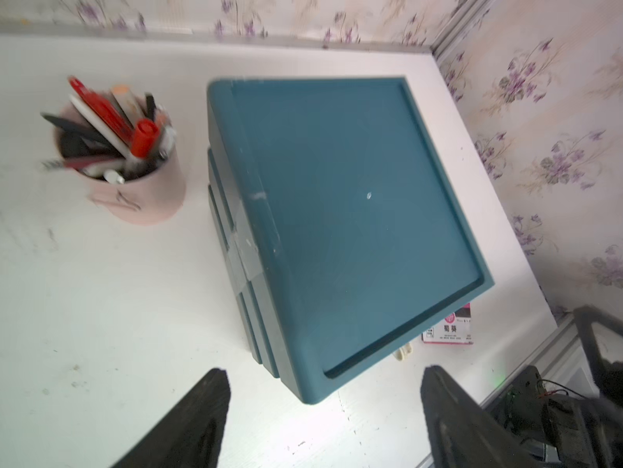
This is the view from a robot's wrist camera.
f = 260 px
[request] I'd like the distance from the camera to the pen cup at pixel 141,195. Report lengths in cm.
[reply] 27.6 centimetres
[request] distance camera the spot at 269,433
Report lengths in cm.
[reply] 33.3 centimetres
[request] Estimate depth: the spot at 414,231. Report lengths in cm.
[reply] 21.0 centimetres
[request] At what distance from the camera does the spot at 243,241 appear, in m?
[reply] 0.200 metres
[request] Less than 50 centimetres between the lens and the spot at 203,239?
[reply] Yep
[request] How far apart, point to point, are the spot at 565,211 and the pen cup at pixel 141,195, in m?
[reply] 0.832 metres
